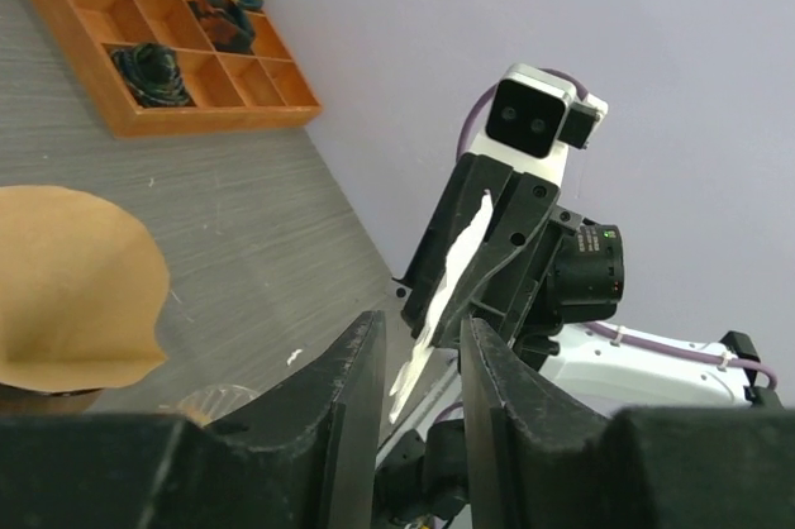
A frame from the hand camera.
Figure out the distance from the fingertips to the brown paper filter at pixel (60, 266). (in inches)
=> 9.4 in
